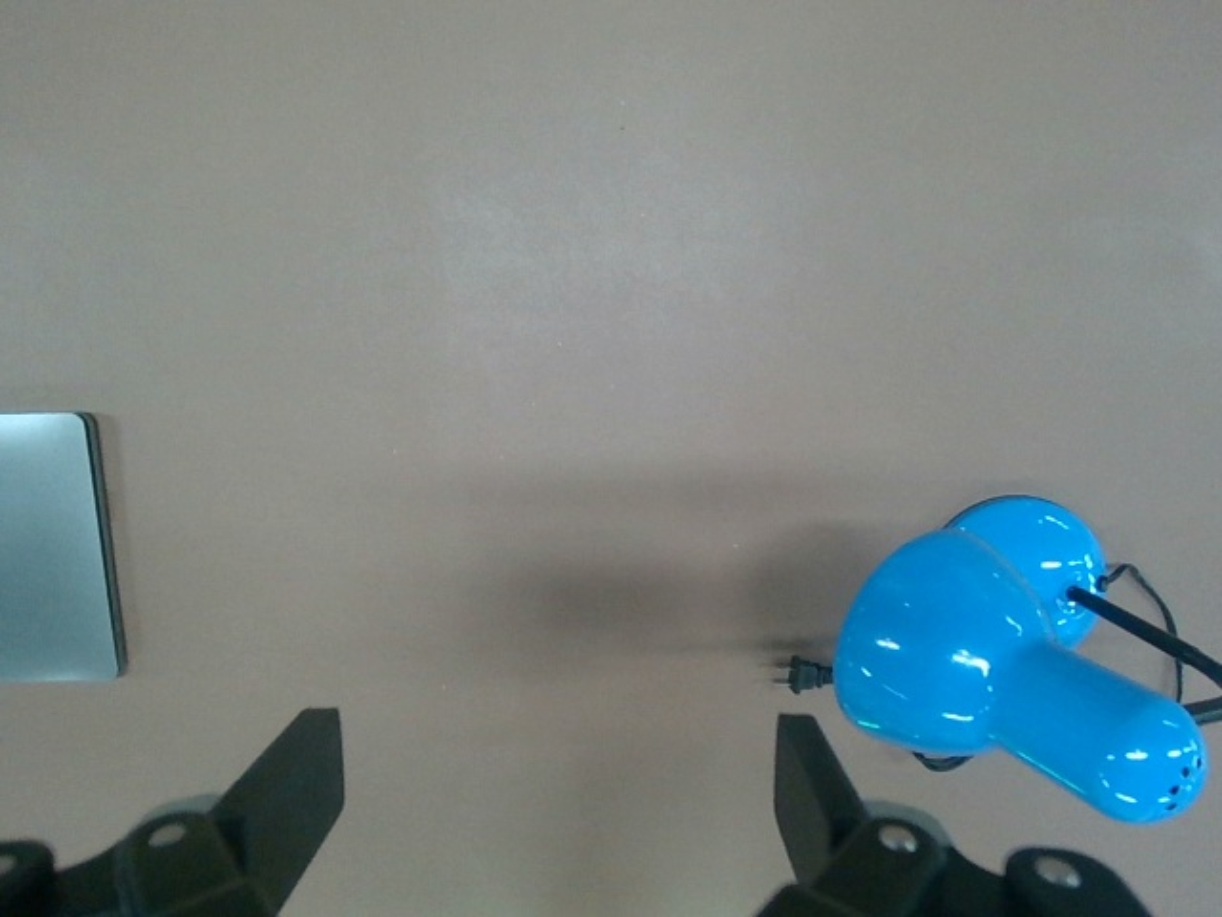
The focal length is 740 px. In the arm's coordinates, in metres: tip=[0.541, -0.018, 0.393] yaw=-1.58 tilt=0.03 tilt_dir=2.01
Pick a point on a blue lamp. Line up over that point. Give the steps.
Blue lamp: pixel (957, 660)
Where the gripper would land: (608, 473)
Error right in the image ≈ 0.162 m
Error up in the image ≈ -0.053 m
Image right, in the arm's axes = (cos(yaw), sin(yaw)) = (cos(-1.58), sin(-1.58)) = (-0.009, -1.000)
Image up, in the arm's axes = (-sin(yaw), cos(yaw)) = (1.000, -0.009)
Move = error right * image right + error up * image up = 0.162 * (-0.009, -1.000) + (-0.053) * (1.000, -0.009) = (-0.054, -0.162) m
New position = tip + move = (0.541, -0.018) + (-0.054, -0.162) = (0.487, -0.180) m
Length of the move = sqrt((-0.054)^2 + (-0.162)^2) = 0.171 m
Lined up to begin with (within 0.02 m)? 0.171 >= 0.02, so no
